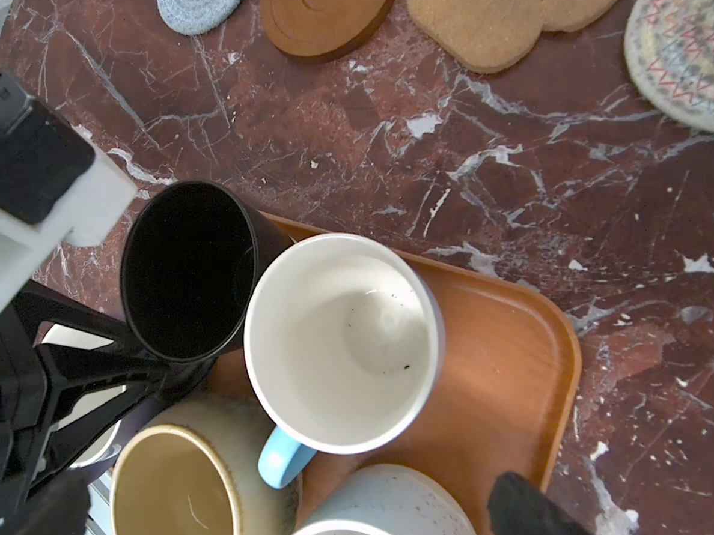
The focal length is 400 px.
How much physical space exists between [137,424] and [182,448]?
0.108ft

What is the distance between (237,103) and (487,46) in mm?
186

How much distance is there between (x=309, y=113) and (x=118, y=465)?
0.826 feet

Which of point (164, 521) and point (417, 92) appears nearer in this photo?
point (164, 521)

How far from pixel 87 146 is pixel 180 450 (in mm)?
180

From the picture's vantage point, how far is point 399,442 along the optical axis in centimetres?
26.0

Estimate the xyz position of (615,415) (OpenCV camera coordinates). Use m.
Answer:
(0.128, 0.070, 0.238)

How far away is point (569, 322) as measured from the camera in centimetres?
24.8

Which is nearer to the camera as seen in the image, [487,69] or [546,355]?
[546,355]

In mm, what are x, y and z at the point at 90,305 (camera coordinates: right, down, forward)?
(-251, 34, 345)

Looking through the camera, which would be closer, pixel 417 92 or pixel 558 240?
pixel 558 240

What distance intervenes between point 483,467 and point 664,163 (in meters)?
0.179

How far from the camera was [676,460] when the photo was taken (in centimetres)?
23.1

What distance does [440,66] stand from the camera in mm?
281

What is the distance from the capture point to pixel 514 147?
0.264 meters

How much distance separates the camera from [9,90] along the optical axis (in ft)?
0.312

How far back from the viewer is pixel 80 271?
1.160 feet

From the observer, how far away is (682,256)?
0.239 metres

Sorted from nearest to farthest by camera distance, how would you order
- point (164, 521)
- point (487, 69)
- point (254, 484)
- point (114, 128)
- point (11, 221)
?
point (11, 221) < point (254, 484) < point (164, 521) < point (487, 69) < point (114, 128)

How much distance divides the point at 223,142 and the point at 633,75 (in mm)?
267

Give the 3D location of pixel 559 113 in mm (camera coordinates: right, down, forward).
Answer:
(113, -84, 260)

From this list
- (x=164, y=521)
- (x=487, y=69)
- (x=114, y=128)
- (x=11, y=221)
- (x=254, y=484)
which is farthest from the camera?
(x=114, y=128)

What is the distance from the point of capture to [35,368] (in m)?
0.126
